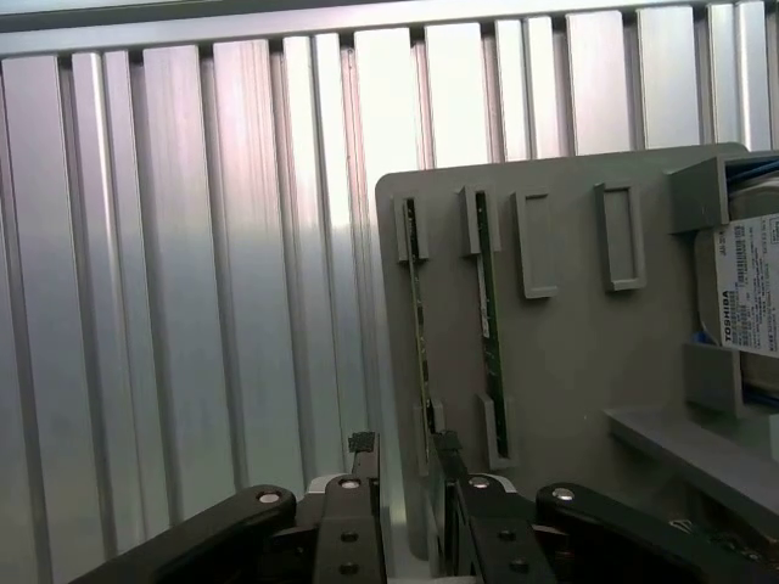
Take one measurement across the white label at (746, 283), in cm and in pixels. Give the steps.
Real span ~ 6.1 cm
Edge pixels: (746, 219), (746, 351)
Apparent span = 351 - 219 = 132 px
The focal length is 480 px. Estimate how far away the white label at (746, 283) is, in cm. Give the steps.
Depth = focal length * real span / apparent span = 480 * 6.1 / 132 = 22.2 cm
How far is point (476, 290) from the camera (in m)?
0.261
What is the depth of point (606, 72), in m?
0.268
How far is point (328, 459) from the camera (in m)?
0.273
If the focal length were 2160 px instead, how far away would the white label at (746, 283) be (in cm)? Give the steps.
Depth = focal length * real span / apparent span = 2160 * 6.1 / 132 = 99.8 cm
